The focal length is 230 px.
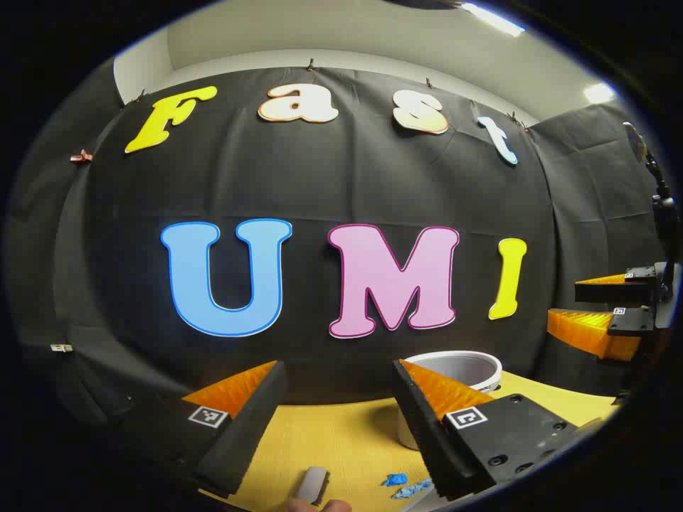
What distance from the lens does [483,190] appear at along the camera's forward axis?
55.8 cm

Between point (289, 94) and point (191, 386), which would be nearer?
point (191, 386)

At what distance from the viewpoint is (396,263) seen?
0.498 meters

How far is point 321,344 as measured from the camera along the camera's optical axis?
474 mm

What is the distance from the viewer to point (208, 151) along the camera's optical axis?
432 mm

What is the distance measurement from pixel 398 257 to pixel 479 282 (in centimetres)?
26.9

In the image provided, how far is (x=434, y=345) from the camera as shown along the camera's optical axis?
1.705 feet

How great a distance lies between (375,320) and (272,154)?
1.626 ft

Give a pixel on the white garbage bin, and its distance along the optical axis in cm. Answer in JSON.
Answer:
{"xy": [462, 369], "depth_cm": 37.4}

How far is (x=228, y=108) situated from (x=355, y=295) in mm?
665

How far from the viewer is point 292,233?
1.526ft

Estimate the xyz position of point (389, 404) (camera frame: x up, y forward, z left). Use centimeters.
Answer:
(-46.5, 49.2, -13.4)

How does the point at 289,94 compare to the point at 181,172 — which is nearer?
the point at 181,172

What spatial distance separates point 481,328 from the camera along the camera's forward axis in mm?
540

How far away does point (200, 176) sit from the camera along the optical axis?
42.5cm

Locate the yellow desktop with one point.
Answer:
[341, 441]

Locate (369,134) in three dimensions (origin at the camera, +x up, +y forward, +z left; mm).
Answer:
(357, 511, -73)

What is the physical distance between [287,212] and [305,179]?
0.095 meters
